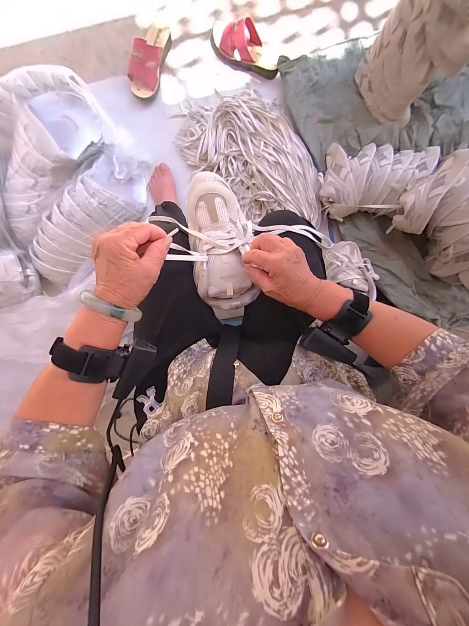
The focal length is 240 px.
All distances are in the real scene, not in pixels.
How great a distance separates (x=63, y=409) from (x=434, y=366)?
1.254ft

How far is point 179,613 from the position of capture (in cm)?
12.3

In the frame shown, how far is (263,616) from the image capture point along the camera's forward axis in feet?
0.37

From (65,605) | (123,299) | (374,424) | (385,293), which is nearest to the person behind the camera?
(65,605)

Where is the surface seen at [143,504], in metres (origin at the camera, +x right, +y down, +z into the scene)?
(-0.069, 0.145, 0.181)

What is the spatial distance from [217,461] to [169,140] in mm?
927

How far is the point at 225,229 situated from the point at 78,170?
0.51 meters

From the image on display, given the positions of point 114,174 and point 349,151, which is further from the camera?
point 349,151

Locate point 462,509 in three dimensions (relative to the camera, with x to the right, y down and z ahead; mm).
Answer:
(145, 124, 151)

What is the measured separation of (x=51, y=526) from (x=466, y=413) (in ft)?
1.20

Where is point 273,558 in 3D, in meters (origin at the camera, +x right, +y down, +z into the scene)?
(0.021, 0.136, 0.131)

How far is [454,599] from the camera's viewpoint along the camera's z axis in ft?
0.35

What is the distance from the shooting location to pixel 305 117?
2.502 feet

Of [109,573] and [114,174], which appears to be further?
[114,174]

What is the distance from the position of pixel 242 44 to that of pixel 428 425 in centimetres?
105.1

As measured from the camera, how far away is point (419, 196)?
0.62 meters

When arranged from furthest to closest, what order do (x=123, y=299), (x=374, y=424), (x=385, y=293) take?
(x=385, y=293) > (x=123, y=299) > (x=374, y=424)

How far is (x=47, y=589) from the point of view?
0.442 feet

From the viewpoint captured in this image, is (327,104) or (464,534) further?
(327,104)

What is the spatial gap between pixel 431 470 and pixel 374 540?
6.6 centimetres

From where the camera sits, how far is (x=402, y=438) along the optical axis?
0.19m

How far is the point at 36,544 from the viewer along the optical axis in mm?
168

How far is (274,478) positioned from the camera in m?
0.17
